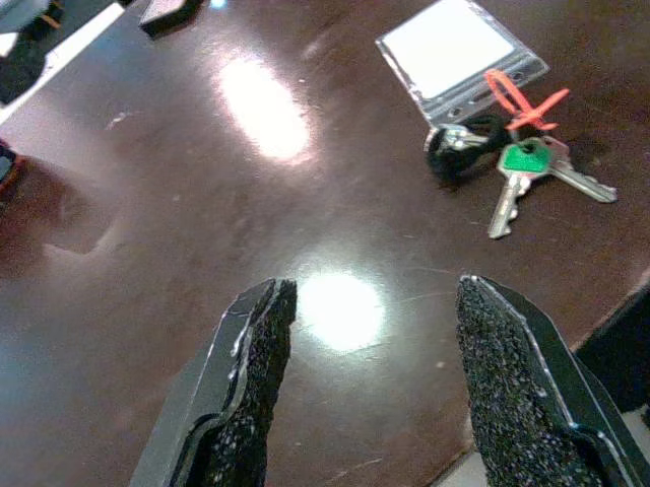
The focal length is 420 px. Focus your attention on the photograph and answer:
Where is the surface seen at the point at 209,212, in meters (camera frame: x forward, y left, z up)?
(0.267, 0.075, 0.020)

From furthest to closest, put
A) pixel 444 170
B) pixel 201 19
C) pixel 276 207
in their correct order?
1. pixel 201 19
2. pixel 276 207
3. pixel 444 170

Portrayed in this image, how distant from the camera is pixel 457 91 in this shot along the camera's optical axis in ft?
0.73

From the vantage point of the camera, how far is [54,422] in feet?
0.77

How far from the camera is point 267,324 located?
3.60 inches

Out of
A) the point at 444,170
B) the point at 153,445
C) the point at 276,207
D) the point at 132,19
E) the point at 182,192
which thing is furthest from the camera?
the point at 132,19

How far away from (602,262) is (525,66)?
0.11 meters

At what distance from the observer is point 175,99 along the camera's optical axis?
1.232 feet

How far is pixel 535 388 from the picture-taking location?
7.1cm

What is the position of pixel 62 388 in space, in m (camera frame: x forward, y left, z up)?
(0.245, 0.155, -0.084)

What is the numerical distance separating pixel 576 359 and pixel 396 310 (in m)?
0.11

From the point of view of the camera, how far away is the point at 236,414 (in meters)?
0.07

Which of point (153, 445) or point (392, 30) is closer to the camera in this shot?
point (153, 445)

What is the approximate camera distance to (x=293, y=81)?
0.30 m

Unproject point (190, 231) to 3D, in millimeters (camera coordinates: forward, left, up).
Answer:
(266, 87, 8)

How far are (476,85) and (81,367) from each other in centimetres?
27.2

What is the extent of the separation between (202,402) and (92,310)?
0.791 feet

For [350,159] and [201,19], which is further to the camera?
[201,19]

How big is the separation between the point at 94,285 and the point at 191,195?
8.9cm

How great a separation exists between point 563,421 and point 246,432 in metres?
0.05

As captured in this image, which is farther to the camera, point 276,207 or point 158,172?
point 158,172

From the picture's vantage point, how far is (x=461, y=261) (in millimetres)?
178

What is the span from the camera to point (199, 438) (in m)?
0.06
